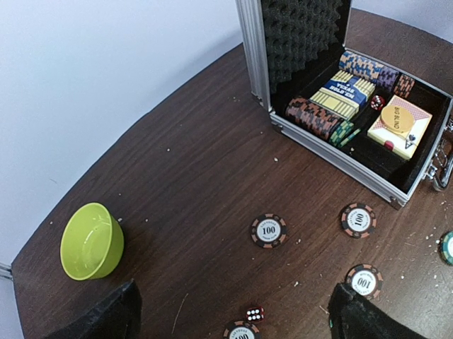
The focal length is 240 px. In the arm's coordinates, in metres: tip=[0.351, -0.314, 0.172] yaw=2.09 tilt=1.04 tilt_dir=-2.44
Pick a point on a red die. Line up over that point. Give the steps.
Red die: at (255, 314)
Going straight down, the gripper lands at: (279, 309)
Gap right in the picture: about -0.022 m
Gap up in the picture: about -0.005 m
Picture right, in the arm's axes = (cos(yaw), sin(yaw)) = (cos(2.09), sin(2.09)) = (-0.496, 0.868)
Picture up, in the arm's axes = (-sin(yaw), cos(yaw)) = (-0.868, -0.496)
Move = gap right * picture right + gap up * picture up = -0.022 * (-0.496, 0.868) + (-0.005) * (-0.868, -0.496) = (0.015, -0.017) m
Target = tip + move = (0.351, -0.314) + (0.015, -0.017) = (0.366, -0.331) m
Length of the move = sqrt(0.015^2 + (-0.017)^2) = 0.023 m
Lined up before the move (within 0.02 m)? 0.023 >= 0.02, so no
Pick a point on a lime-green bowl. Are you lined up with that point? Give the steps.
Lime-green bowl: at (92, 247)
Going straight down, the gripper lands at: (279, 309)
Gap right in the picture: about -0.274 m
Gap up in the picture: about 0.075 m
Picture right, in the arm's axes = (cos(yaw), sin(yaw)) = (cos(2.09), sin(2.09)) = (-0.496, 0.868)
Picture up, in the arm's axes = (-sin(yaw), cos(yaw)) = (-0.868, -0.496)
Move = gap right * picture right + gap up * picture up = -0.274 * (-0.496, 0.868) + 0.075 * (-0.868, -0.496) = (0.071, -0.275) m
Target = tip + move = (0.351, -0.314) + (0.071, -0.275) = (0.422, -0.589) m
Length of the move = sqrt(0.071^2 + (-0.275)^2) = 0.284 m
Lined up (within 0.02 m)? 0.284 >= 0.02, so no
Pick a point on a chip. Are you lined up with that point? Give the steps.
Chip: at (267, 229)
Going straight down, the gripper lands at: (279, 309)
Gap right in the picture: about -0.007 m
Gap up in the picture: about 0.089 m
Picture right, in the arm's axes = (cos(yaw), sin(yaw)) = (cos(2.09), sin(2.09)) = (-0.496, 0.868)
Picture up, in the arm's axes = (-sin(yaw), cos(yaw)) = (-0.868, -0.496)
Move = gap right * picture right + gap up * picture up = -0.007 * (-0.496, 0.868) + 0.089 * (-0.868, -0.496) = (-0.074, -0.050) m
Target = tip + move = (0.351, -0.314) + (-0.074, -0.050) = (0.277, -0.364) m
Length of the move = sqrt((-0.074)^2 + (-0.050)^2) = 0.089 m
Lined up (within 0.02 m)? 0.089 >= 0.02, so no
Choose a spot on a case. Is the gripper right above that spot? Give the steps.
Case: at (294, 38)
Going straight down, the gripper lands at: (279, 309)
Gap right in the picture: about 0.067 m
Gap up in the picture: about 0.285 m
Picture right, in the arm's axes = (cos(yaw), sin(yaw)) = (cos(2.09), sin(2.09)) = (-0.496, 0.868)
Picture up, in the arm's axes = (-sin(yaw), cos(yaw)) = (-0.868, -0.496)
Move = gap right * picture right + gap up * picture up = 0.067 * (-0.496, 0.868) + 0.285 * (-0.868, -0.496) = (-0.281, -0.083) m
Target = tip + move = (0.351, -0.314) + (-0.281, -0.083) = (0.070, -0.397) m
Length of the move = sqrt((-0.281)^2 + (-0.083)^2) = 0.293 m
Lined up (within 0.02 m)? 0.293 >= 0.02, so no
